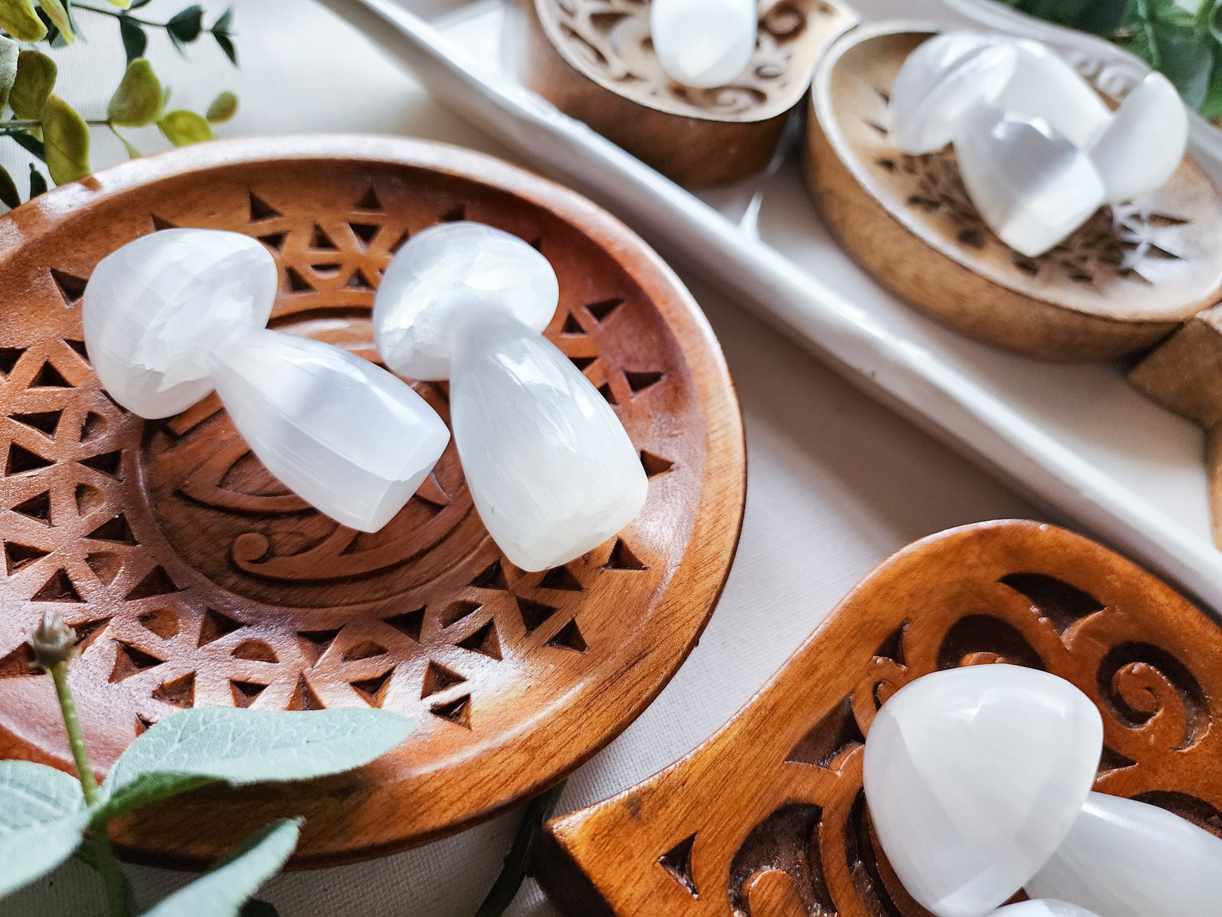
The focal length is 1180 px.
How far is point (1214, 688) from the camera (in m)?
0.215
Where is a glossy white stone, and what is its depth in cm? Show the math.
Position in the image: (254, 373)
Edges: (100, 263), (419, 483)
Apparent size = sqrt((419 - 100)^2 + (483 - 263)^2) = 388 px
Actual size ≈ 6.8 cm
Depth = focal length * actual size / apparent size = 1180 * 6.8 / 388 = 20.7 cm
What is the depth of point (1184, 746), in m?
0.209
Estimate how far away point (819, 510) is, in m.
0.278
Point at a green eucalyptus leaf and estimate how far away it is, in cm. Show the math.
Position in the image: (245, 751)
Edges: (109, 775), (412, 721)
Apparent size = sqrt((412 - 109)^2 + (775 - 721)^2) = 308 px
Actual size ≈ 4.1 cm
Depth = focal length * actual size / apparent size = 1180 * 4.1 / 308 = 15.7 cm
